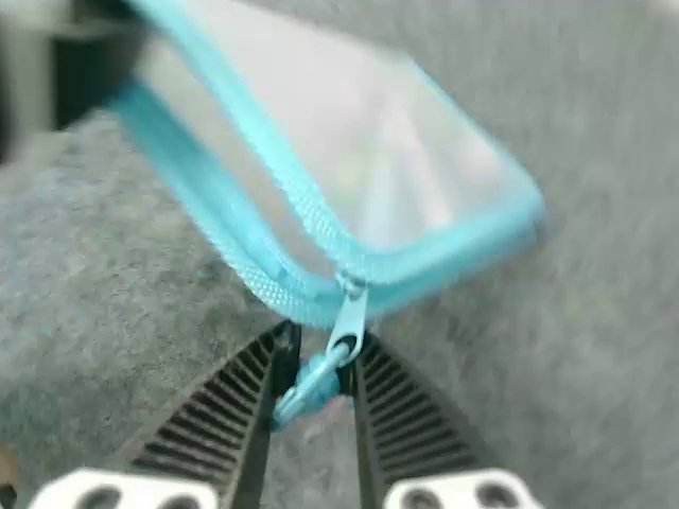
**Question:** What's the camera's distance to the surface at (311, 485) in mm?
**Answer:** 222

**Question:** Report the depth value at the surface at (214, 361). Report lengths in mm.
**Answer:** 238

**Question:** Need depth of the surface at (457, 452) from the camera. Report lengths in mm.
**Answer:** 86

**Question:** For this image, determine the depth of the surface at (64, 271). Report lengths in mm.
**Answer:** 249

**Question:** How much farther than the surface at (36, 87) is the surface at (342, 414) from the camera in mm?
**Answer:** 126

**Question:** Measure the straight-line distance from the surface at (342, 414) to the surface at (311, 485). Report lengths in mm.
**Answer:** 34

